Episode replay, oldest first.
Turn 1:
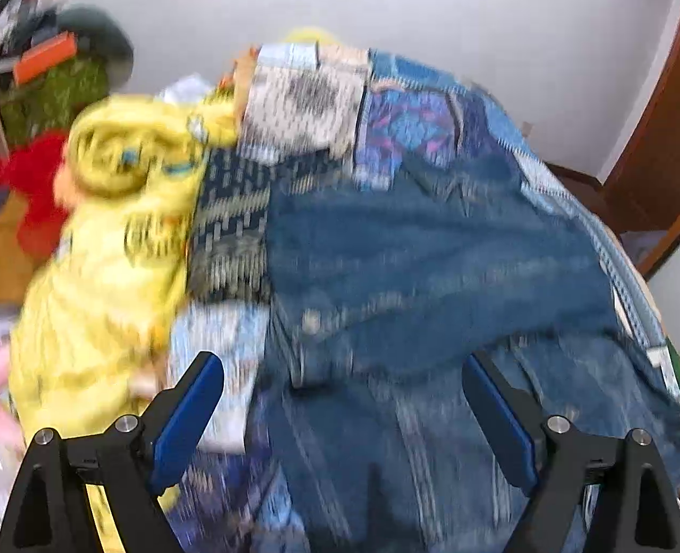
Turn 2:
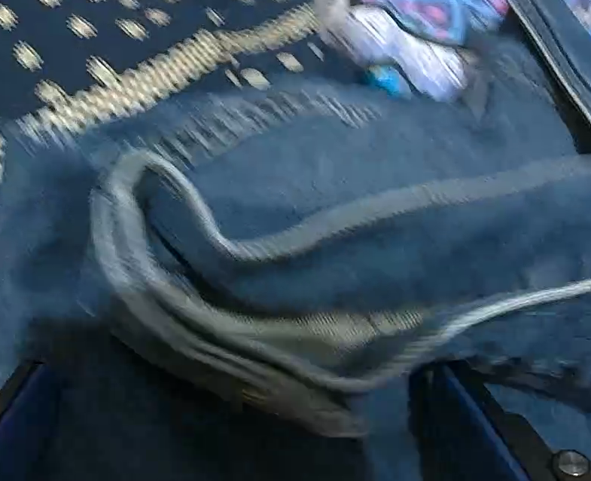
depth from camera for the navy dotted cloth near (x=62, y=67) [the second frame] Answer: 5.8in
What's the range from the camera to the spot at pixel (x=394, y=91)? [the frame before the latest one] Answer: 24.2in
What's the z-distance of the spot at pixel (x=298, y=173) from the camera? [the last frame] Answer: 5.1in
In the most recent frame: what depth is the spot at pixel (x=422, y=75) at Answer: 8.2in
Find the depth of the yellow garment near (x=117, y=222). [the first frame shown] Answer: 13.4in
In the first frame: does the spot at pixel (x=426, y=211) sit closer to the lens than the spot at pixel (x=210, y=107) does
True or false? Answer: true
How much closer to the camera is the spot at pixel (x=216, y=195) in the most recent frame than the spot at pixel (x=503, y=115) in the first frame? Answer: 24.9in
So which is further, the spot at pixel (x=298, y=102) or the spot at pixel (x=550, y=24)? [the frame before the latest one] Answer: the spot at pixel (x=550, y=24)
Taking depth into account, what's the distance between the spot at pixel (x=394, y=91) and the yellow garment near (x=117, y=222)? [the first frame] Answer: 22.9in
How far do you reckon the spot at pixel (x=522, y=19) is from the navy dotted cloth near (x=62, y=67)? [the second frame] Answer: 7.4in
